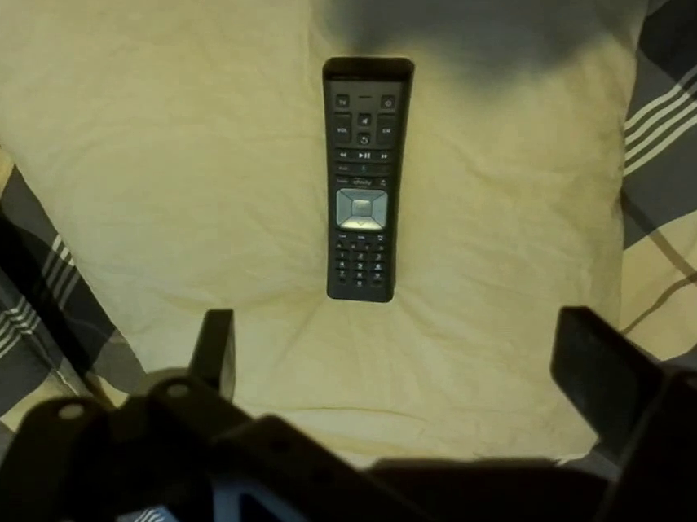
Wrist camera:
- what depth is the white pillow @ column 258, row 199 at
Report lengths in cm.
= 41.5
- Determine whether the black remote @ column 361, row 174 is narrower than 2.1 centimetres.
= no
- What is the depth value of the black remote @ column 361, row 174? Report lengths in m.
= 0.365
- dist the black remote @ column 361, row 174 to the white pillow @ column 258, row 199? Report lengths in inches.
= 3.3
